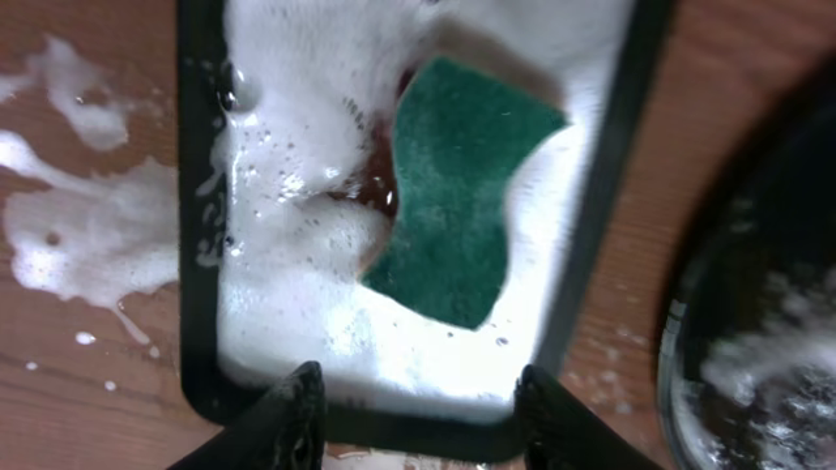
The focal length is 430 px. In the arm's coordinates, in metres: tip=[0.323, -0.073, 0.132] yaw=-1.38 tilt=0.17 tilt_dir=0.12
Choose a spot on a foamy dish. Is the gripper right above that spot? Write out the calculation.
Foamy dish: at (196, 261)
Spot straight below the gripper: (417, 240)
Gap right in the picture ≈ -0.111 m
Gap up in the picture ≈ -0.015 m
Picture right, in the arm's axes = (cos(yaw), sin(yaw)) = (cos(-1.38), sin(-1.38)) = (0.190, -0.982)
Picture up, in the arm's axes = (-sin(yaw), cos(yaw)) = (0.982, 0.190)
Move = gap right × picture right + gap up × picture up = -0.111 × (0.190, -0.982) + (-0.015) × (0.982, 0.190) = (-0.036, 0.106) m
Goal = tip + move = (0.323, -0.073) + (-0.036, 0.106) = (0.287, 0.033) m
Length of the move = √((-0.036)² + 0.106²) = 0.112 m
Lined up (within 0.02 m)? 0.112 ≥ 0.02, so no
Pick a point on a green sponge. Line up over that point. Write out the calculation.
Green sponge: at (456, 196)
Spot straight below the gripper: (417, 240)
Gap right in the picture ≈ 0.018 m
Gap up in the picture ≈ 0.021 m
Picture right, in the arm's axes = (cos(yaw), sin(yaw)) = (cos(-1.38), sin(-1.38)) = (0.190, -0.982)
Picture up, in the arm's axes = (-sin(yaw), cos(yaw)) = (0.982, 0.190)
Move = gap right × picture right + gap up × picture up = 0.018 × (0.190, -0.982) + 0.021 × (0.982, 0.190) = (0.024, -0.014) m
Goal = tip + move = (0.323, -0.073) + (0.024, -0.014) = (0.347, -0.087) m
Length of the move = √(0.024² + (-0.014)²) = 0.028 m
Lined up before the move (within 0.02 m)? 0.028 ≥ 0.02, so no
